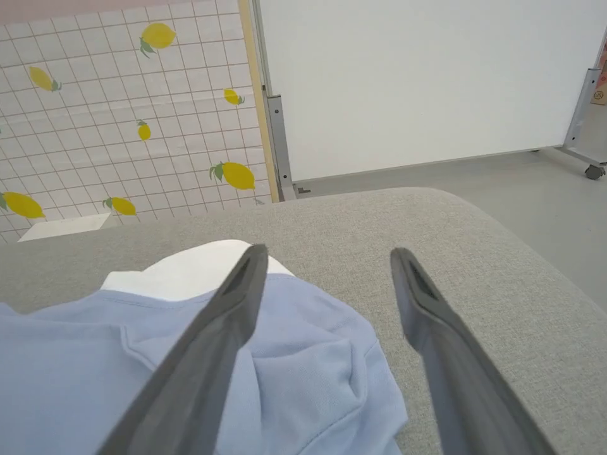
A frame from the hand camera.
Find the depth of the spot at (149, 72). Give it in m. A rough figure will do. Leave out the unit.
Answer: 0.70
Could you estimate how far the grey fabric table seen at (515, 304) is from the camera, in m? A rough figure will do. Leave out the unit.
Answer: 0.25
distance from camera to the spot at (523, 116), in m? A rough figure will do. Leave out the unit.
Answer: 1.05
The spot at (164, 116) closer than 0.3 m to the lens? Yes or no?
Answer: No
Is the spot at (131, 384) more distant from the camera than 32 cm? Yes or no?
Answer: No
